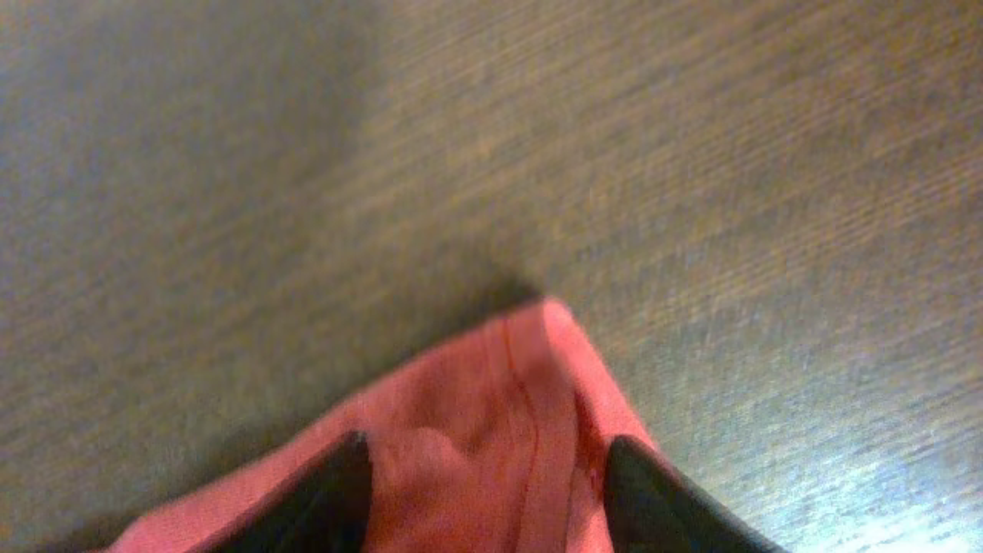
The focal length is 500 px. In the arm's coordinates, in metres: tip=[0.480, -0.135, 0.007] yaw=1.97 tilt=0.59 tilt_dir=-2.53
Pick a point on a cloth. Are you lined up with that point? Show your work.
Cloth: pixel (493, 421)
Going straight down, the gripper lands at: (496, 442)
Offset right in the picture ≈ 0.000 m
Offset up in the picture ≈ 0.004 m
Picture right, in the arm's axes = (cos(yaw), sin(yaw)) = (cos(1.97), sin(1.97)) = (-0.389, 0.921)
Picture up, in the arm's axes = (-sin(yaw), cos(yaw)) = (-0.921, -0.389)
Move = offset right × picture right + offset up × picture up = 0.000 × (-0.389, 0.921) + 0.004 × (-0.921, -0.389) = (-0.004, -0.002) m
Target = tip + move = (0.480, -0.135) + (-0.004, -0.002) = (0.476, -0.137) m
Length of the move = √((-0.004)² + (-0.002)²) = 0.004 m
Lined up (within 0.02 m)? 0.004 < 0.02, so yes
